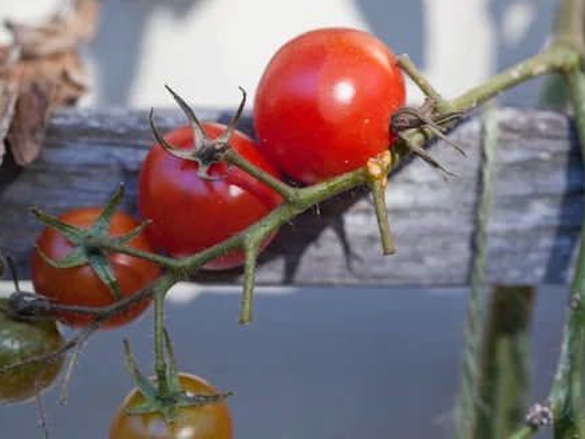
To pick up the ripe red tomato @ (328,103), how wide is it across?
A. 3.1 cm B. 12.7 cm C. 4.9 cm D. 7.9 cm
A.
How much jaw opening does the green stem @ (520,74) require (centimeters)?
0.4 cm
